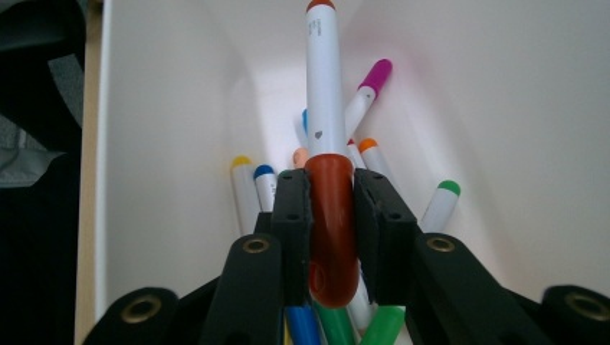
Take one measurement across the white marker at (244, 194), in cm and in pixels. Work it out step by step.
Physical size ≈ 1.6 cm
Opposite edges: (234, 196), (257, 193)
Size in pixels = √((257 − 234)² + (196 − 193)²) = 23 px
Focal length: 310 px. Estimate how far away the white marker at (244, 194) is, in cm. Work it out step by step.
Distance from the camera = focal length × physical size / size in pixels = 310 × 1.6 / 23 = 21.6 cm
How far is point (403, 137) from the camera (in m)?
0.250
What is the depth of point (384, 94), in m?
0.265
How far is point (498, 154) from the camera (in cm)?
18.6
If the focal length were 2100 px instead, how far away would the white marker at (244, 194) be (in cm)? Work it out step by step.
Distance from the camera = focal length × physical size / size in pixels = 2100 × 1.6 / 23 = 146.1 cm
